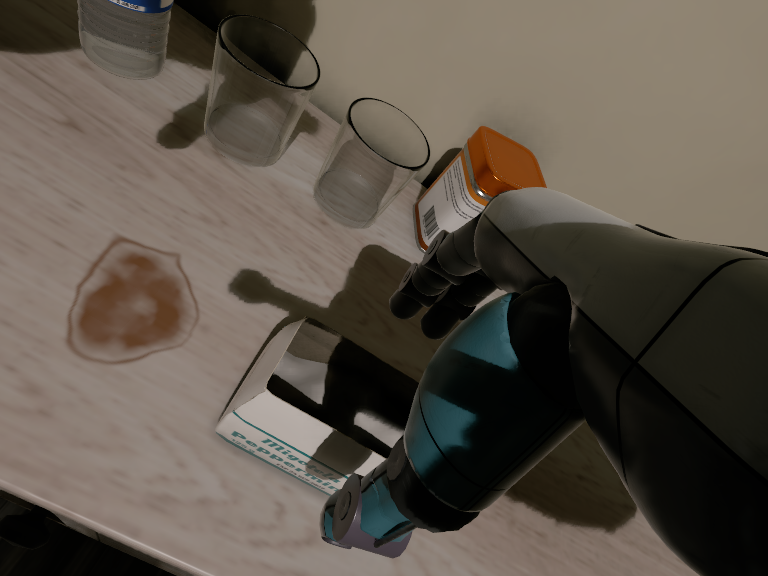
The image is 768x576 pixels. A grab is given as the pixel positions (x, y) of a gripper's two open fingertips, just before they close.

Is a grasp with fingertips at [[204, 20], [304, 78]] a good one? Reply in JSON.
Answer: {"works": false, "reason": "slips"}

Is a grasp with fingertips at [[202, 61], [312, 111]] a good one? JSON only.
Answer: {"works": true}

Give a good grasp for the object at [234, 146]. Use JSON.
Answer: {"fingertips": [[205, 55], [312, 108]]}

